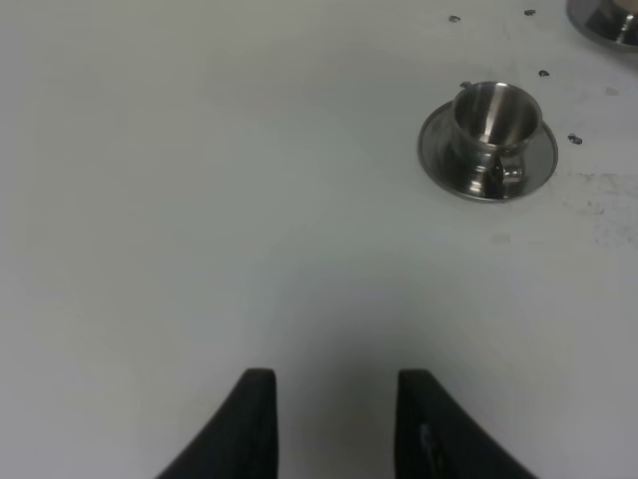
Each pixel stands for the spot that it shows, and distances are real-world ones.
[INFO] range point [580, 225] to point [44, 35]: 18.0 in
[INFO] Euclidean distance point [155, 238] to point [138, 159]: 2.9 in
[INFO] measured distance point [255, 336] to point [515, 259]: 7.0 in
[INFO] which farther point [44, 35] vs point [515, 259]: point [44, 35]
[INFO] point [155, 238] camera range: 16.1 in
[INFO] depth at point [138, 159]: 17.6 in
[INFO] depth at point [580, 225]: 16.3 in
